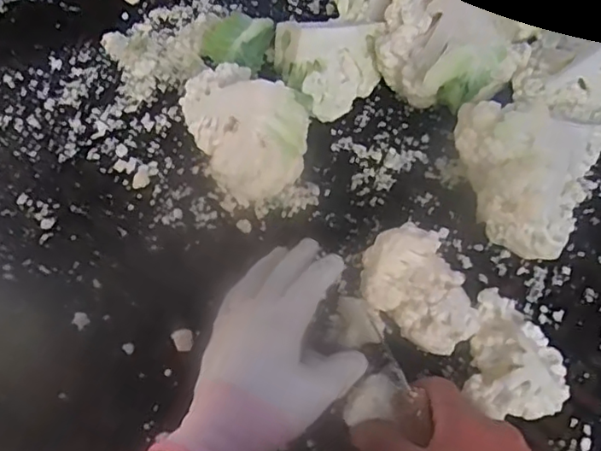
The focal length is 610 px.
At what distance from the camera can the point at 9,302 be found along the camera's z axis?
49.5 cm

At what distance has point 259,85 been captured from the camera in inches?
19.28

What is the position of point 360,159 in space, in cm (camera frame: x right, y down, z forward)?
(5.3, -5.9, 54.4)

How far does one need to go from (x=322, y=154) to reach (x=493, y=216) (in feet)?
0.549

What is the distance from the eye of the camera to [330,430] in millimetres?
424

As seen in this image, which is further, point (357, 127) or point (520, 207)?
point (357, 127)

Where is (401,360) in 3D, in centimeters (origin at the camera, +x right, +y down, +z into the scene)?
(7.5, 10.0, 45.2)

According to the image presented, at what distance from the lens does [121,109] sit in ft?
1.967

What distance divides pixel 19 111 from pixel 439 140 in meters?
0.414

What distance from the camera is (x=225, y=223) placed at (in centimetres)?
52.0

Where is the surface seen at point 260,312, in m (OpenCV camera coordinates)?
(-0.026, 0.056, 0.398)

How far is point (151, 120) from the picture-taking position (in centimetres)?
59.1

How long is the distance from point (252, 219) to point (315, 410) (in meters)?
0.199

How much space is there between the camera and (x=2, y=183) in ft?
1.855

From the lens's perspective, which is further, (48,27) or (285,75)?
(48,27)

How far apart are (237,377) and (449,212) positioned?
237mm

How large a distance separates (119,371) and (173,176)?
7.04 inches

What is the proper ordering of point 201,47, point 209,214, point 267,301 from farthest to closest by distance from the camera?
point 201,47, point 209,214, point 267,301

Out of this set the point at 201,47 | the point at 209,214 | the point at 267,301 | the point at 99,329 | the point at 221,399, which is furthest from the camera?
the point at 201,47

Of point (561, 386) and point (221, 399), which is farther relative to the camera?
point (561, 386)

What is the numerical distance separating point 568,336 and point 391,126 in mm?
234

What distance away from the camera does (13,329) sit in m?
0.483

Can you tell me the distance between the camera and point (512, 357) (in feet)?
1.346
